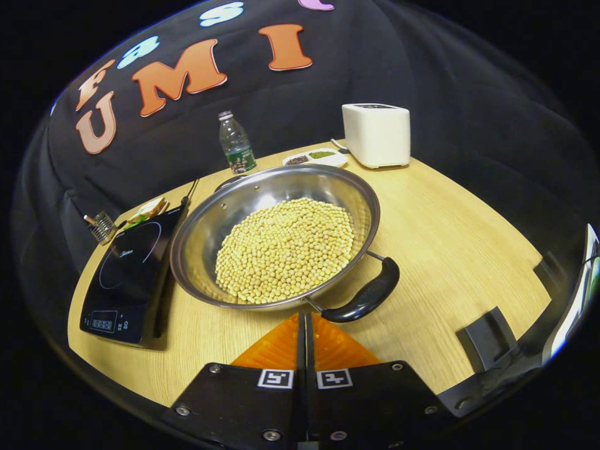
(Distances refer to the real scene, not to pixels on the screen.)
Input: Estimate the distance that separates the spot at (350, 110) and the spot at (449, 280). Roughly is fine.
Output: 414 mm
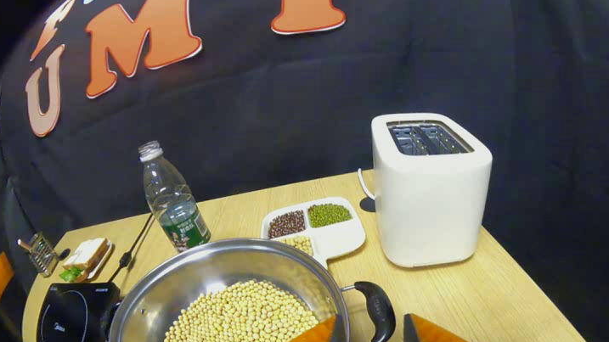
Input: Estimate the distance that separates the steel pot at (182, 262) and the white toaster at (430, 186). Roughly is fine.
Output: 286 mm
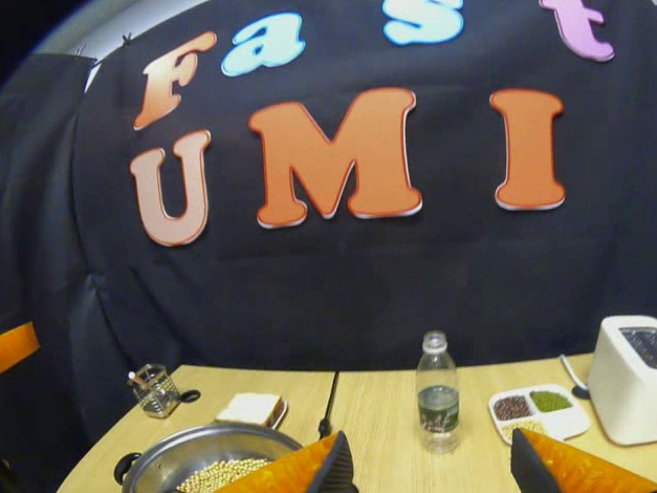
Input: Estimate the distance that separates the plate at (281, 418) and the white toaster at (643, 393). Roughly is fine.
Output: 574 mm
